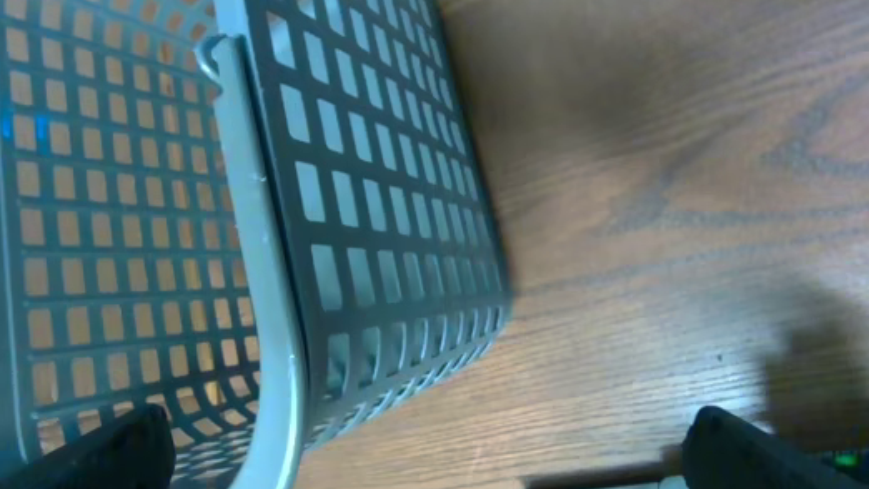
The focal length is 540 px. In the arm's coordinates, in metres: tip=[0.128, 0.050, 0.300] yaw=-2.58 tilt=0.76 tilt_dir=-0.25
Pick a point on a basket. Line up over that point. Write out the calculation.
Basket: pixel (228, 261)
Spot straight below the gripper: (680, 326)
Offset right in the picture ≈ -0.312 m
Offset up in the picture ≈ 0.043 m
Picture right, in the arm's axes = (cos(yaw), sin(yaw)) = (cos(-2.58), sin(-2.58)) = (-0.846, -0.533)
Picture up, in the arm's axes = (-sin(yaw), cos(yaw)) = (0.533, -0.846)
Move = offset right · picture right + offset up · picture up = -0.312 · (-0.846, -0.533) + 0.043 · (0.533, -0.846) = (0.287, 0.130) m
New position = tip + move = (0.128, 0.050) + (0.287, 0.130) = (0.415, 0.180) m
Length of the move = √(0.287² + 0.130²) = 0.315 m
Lined up before moving (within 0.02 m)? 0.315 ≥ 0.02, so no
